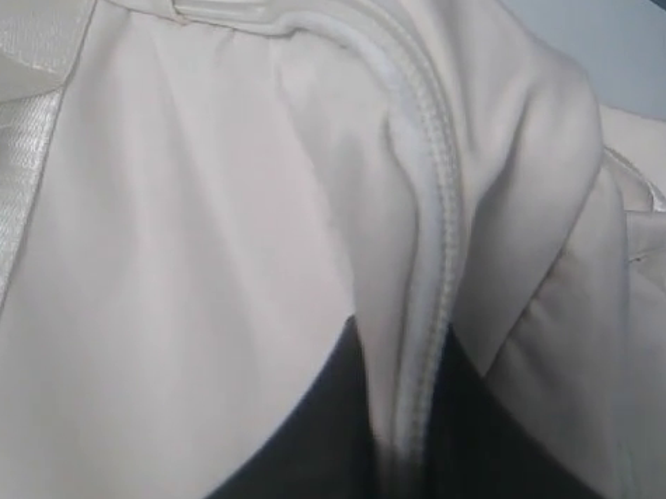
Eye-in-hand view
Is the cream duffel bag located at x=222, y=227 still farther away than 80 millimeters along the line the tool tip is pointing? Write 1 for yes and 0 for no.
1
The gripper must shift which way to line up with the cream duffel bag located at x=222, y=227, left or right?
Looks like left.
